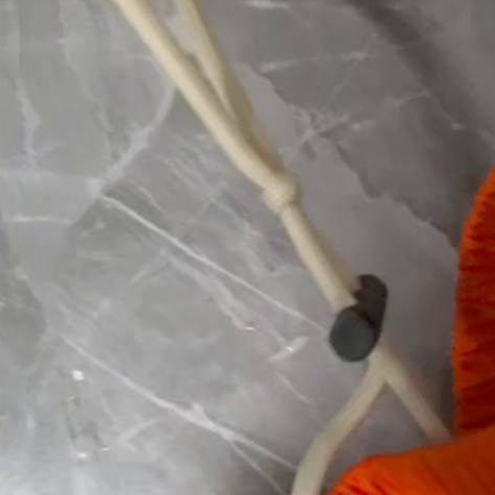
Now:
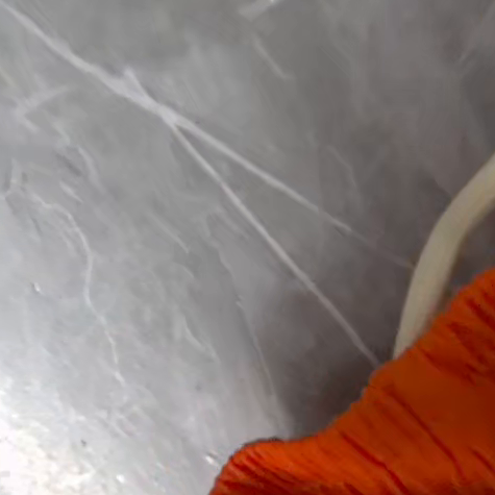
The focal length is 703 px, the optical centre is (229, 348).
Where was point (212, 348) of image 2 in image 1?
out of view
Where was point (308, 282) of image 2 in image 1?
out of view
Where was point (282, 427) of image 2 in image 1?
out of view
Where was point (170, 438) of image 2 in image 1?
out of view
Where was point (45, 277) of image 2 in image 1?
out of view
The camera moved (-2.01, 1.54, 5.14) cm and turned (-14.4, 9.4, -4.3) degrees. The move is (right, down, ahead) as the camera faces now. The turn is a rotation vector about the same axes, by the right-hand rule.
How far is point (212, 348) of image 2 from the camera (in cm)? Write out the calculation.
Same point in image 1: out of view, so can't triangulate
Depth ≈ 15.2 cm
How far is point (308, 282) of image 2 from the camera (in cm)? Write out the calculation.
Same point in image 1: out of view, so can't triangulate
Depth ≈ 14.8 cm
